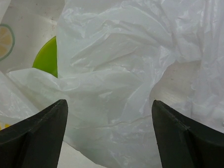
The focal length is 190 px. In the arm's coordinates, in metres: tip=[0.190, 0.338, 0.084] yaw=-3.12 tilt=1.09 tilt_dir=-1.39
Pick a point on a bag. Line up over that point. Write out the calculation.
Bag: pixel (115, 53)
Where the gripper would land: (116, 106)
Offset right in the image ≈ 0.000 m
Offset up in the image ≈ 0.047 m
Image right, in the arm's axes = (cos(yaw), sin(yaw)) = (cos(-3.12), sin(-3.12)) = (-1.000, -0.022)
Image up, in the arm's axes = (-sin(yaw), cos(yaw)) = (0.022, -1.000)
Move = offset right * image right + offset up * image up = 0.000 * (-1.000, -0.022) + 0.047 * (0.022, -1.000) = (0.001, -0.047) m
Target = tip + move = (0.190, 0.338) + (0.001, -0.047) = (0.191, 0.291) m
Distance to move = sqrt(0.001^2 + (-0.047)^2) = 0.047 m
Already lined up (within 0.02 m)? 0.047 >= 0.02, so no
